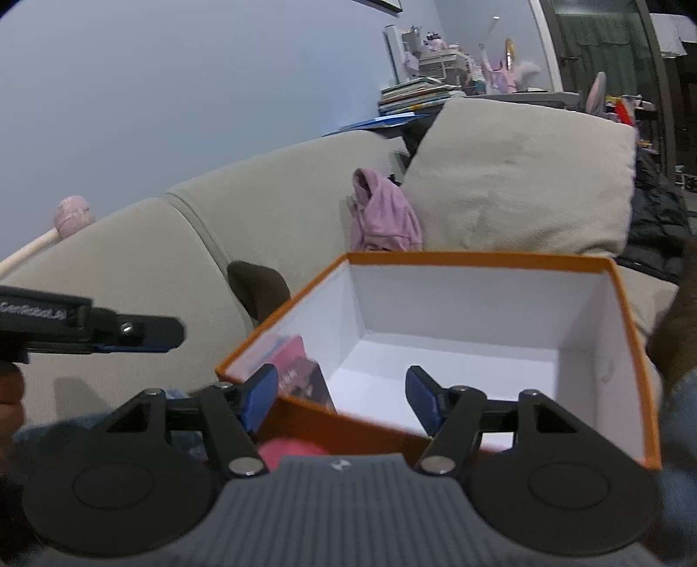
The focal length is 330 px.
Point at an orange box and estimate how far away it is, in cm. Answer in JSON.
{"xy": [499, 323], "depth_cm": 30.7}
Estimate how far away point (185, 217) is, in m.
0.372
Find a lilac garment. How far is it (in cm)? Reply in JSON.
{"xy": [386, 223], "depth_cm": 47.4}
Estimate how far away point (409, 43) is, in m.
1.109
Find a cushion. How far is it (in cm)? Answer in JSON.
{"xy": [497, 175], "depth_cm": 43.3}
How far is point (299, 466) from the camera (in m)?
0.056
